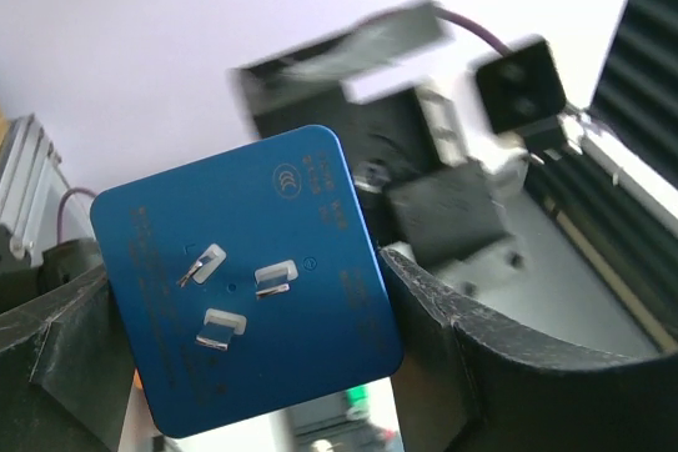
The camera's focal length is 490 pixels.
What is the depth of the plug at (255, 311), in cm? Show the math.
Real size ~ 5.9 cm
Opposite edges: (207, 158), (285, 406)
Size in the image = sqrt((285 - 207)**2 + (406 - 158)**2) = 260 px
Depth = focal length * real size / size in the image = 490 * 5.9 / 260 = 11.1 cm
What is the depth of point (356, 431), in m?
2.59
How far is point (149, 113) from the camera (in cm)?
75.3
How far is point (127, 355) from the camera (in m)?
0.12
